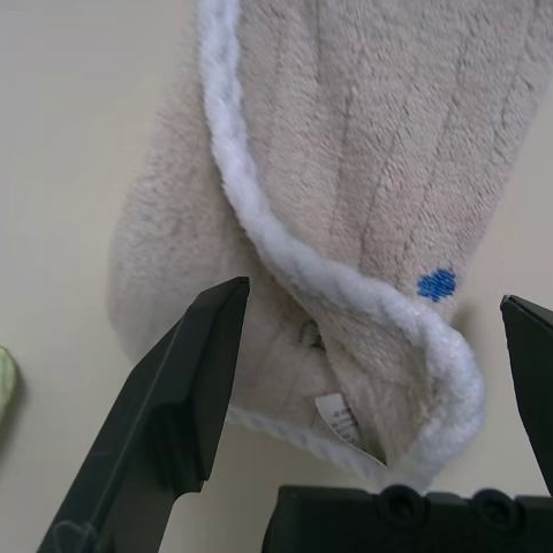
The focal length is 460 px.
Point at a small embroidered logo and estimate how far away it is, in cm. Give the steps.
Pixel: (437, 285)
Opposite edges: (418, 294), (454, 278)
Size in the image = √((454 − 418)² + (294 − 278)²) = 39 px
Real size ≈ 1.3 cm
Distance from the camera = focal length × real size / size in the image = 460 × 1.3 / 39 = 15.3 cm
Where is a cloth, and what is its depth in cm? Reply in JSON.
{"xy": [334, 144], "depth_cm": 14.7}
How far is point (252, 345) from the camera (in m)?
0.160
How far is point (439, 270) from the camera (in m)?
0.153
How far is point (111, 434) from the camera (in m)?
0.073
